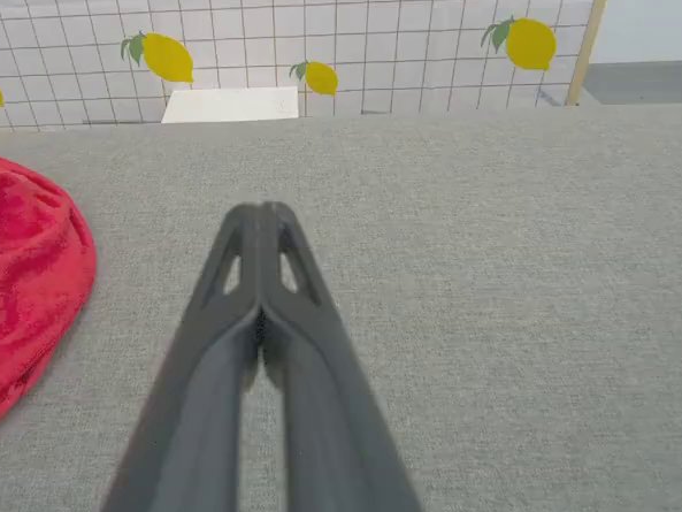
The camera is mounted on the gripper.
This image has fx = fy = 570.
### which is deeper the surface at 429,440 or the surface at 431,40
The surface at 431,40

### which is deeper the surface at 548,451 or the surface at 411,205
The surface at 411,205

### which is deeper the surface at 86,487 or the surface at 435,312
The surface at 435,312

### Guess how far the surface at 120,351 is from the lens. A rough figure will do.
About 27 cm

